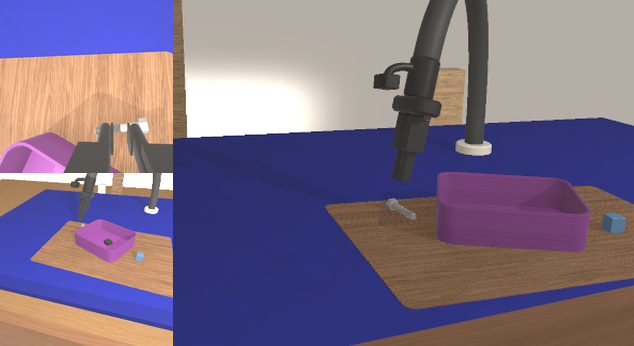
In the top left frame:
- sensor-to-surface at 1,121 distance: 27.2cm
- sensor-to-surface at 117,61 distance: 21.8cm
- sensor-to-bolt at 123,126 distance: 18.7cm
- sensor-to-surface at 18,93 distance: 26.9cm
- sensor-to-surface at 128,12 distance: 22.4cm
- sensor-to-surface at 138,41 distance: 21.2cm
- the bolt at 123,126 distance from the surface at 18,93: 19.9cm
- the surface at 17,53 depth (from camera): 28.4cm
